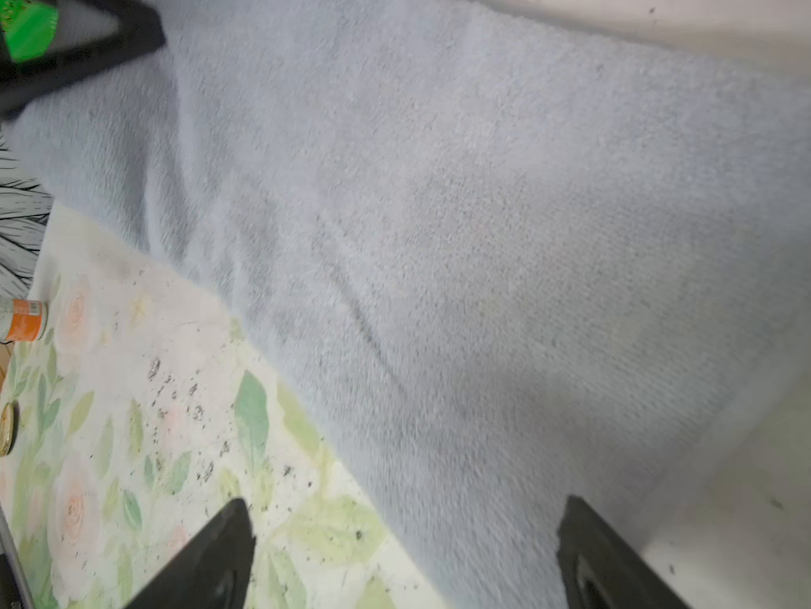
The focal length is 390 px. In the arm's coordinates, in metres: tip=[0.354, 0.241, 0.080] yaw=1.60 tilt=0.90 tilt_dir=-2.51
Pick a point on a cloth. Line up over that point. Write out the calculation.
Cloth: pixel (538, 239)
Spot straight below the gripper: (485, 483)
Error right in the image: about 0.026 m
Error up in the image: about 0.074 m
Image right, in the arm's axes = (cos(yaw), sin(yaw)) = (cos(1.60), sin(1.60)) = (-0.029, 1.000)
Image up, in the arm's axes = (-sin(yaw), cos(yaw)) = (-1.000, -0.029)
Move = error right * image right + error up * image up = 0.026 * (-0.029, 1.000) + 0.074 * (-1.000, -0.029) = (-0.075, 0.024) m
Target = tip + move = (0.354, 0.241) + (-0.075, 0.024) = (0.279, 0.265) m
Distance to move = sqrt((-0.075)^2 + 0.024^2) = 0.079 m
Lined up already (within 0.02 m)? 0.079 >= 0.02, so no
